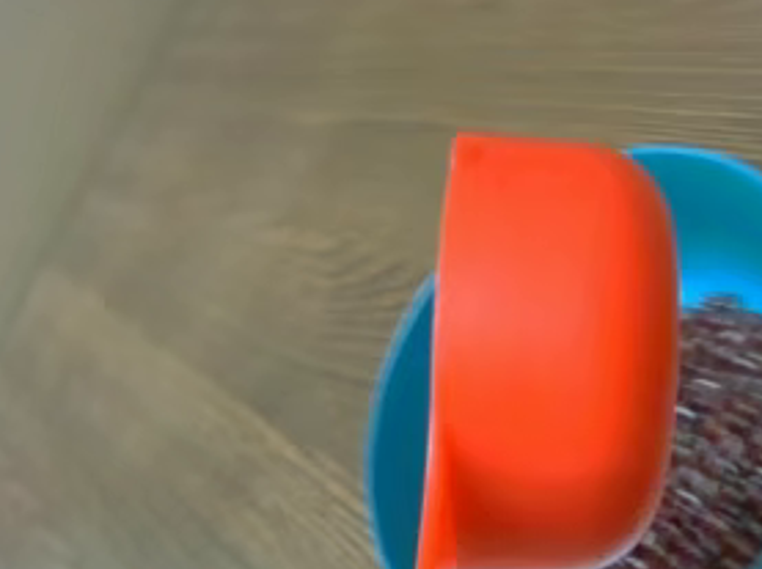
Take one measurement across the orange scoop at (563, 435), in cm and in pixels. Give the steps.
Physical size ≈ 2.9 cm
Edge pixels: (430, 426), (666, 443)
Size in pixels = sqrt((666 - 430)^2 + (443 - 426)^2) = 237 px
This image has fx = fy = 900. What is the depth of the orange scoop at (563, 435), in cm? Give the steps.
Distance from the camera = focal length * physical size / size in pixels = 900 * 2.9 / 237 = 11.0 cm
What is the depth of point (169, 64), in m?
0.907
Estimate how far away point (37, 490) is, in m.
0.715
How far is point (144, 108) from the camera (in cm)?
89.8
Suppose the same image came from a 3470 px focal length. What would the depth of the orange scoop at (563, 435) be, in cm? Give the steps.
Distance from the camera = focal length * physical size / size in pixels = 3470 * 2.9 / 237 = 42.5 cm
